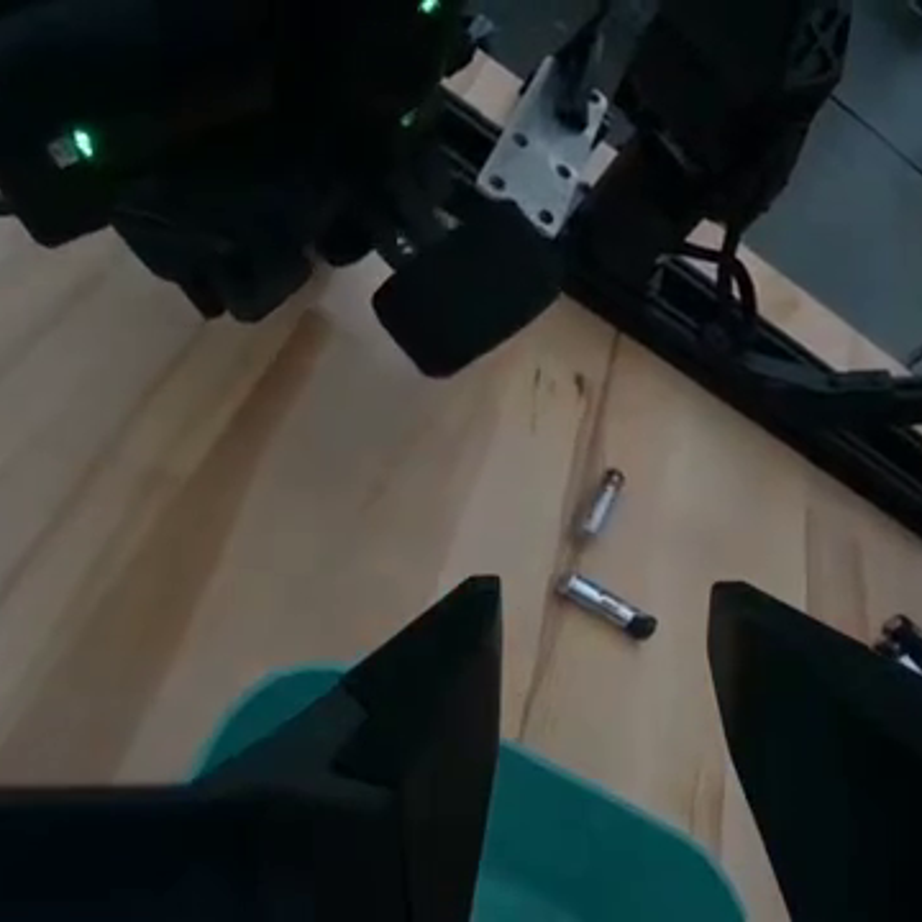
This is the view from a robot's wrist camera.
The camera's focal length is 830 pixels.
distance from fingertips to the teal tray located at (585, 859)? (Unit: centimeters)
17 centimeters.
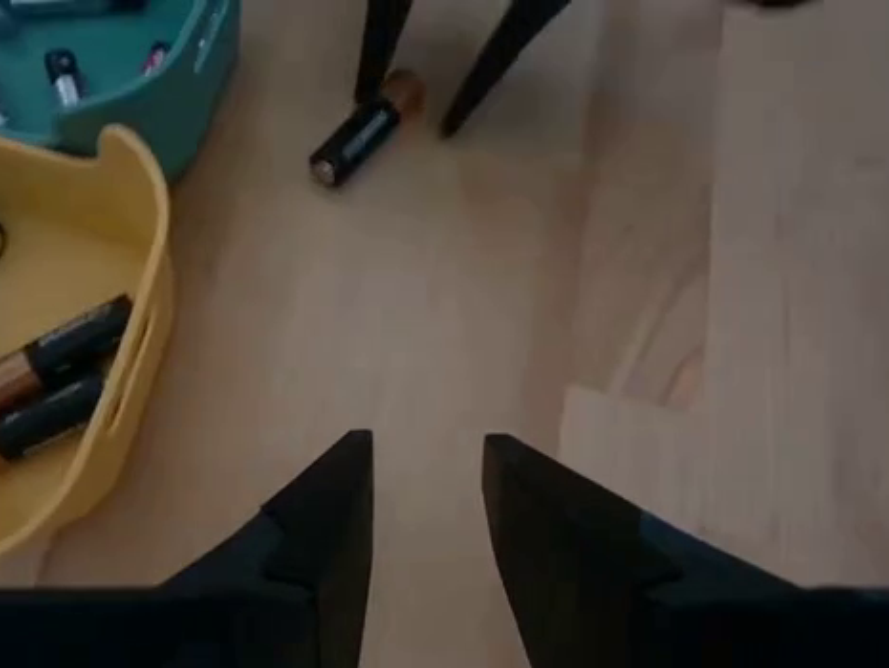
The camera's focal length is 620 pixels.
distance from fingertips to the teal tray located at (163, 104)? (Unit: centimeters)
12 centimeters.
